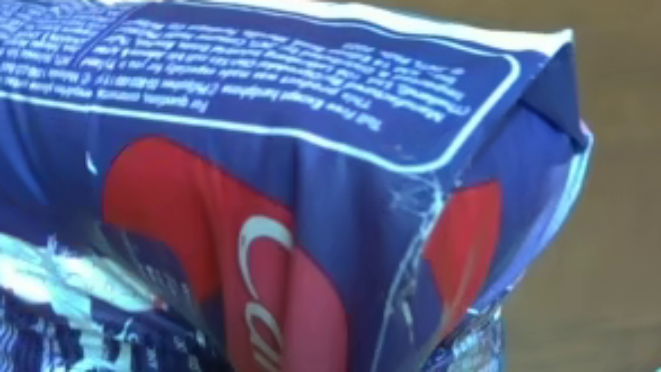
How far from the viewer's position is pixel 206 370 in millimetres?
103

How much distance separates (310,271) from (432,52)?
3.1 centimetres

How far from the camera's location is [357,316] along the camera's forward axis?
0.07 metres

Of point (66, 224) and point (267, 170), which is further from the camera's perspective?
point (66, 224)

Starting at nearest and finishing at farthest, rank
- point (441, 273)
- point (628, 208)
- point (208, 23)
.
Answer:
point (441, 273)
point (208, 23)
point (628, 208)

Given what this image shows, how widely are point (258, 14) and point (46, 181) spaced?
0.118 ft

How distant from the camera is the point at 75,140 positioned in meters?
0.09

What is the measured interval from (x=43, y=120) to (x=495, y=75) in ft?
0.19

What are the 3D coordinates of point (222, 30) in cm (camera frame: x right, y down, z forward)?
(-1.4, -2.0, 9.4)

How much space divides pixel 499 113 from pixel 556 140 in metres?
0.02

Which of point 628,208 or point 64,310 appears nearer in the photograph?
point 64,310

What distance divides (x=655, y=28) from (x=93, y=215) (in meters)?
0.41

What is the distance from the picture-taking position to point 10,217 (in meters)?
0.10

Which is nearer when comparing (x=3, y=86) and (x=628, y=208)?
(x=3, y=86)

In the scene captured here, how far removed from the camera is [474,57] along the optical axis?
85mm

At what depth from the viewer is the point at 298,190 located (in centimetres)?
7.4

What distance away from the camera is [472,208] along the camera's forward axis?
3.03 inches

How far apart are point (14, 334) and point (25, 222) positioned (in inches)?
0.91

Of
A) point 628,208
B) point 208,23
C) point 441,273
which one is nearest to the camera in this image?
point 441,273

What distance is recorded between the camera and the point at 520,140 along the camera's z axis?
84 mm

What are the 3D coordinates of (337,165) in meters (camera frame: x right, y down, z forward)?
(0.001, -0.002, 0.072)

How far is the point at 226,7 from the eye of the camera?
0.331 feet

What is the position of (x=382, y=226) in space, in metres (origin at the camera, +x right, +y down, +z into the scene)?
(0.005, 0.004, 0.070)
